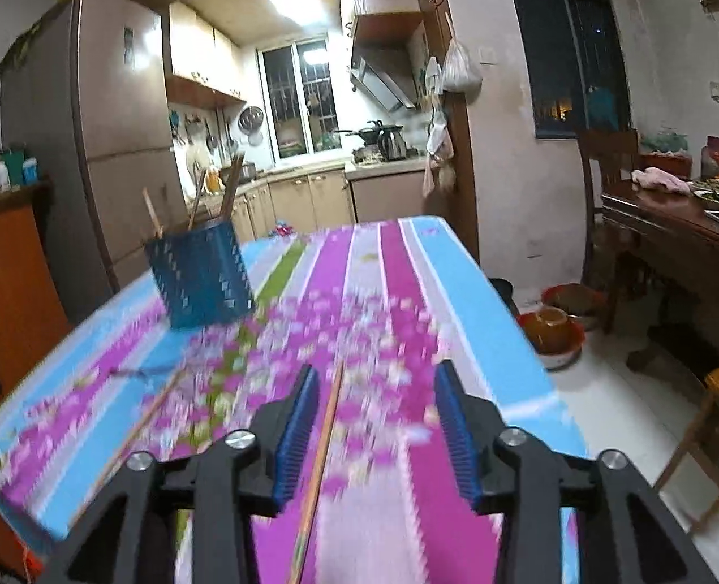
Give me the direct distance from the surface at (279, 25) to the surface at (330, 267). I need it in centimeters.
My estimate is 333.4 cm.
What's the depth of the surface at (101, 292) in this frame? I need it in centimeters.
Looks like 95.9 cm.
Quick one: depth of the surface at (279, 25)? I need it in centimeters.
The depth is 259.2 cm.
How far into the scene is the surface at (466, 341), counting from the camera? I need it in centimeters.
33.9 cm or so.
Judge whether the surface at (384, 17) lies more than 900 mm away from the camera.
Yes
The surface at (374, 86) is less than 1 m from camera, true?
No
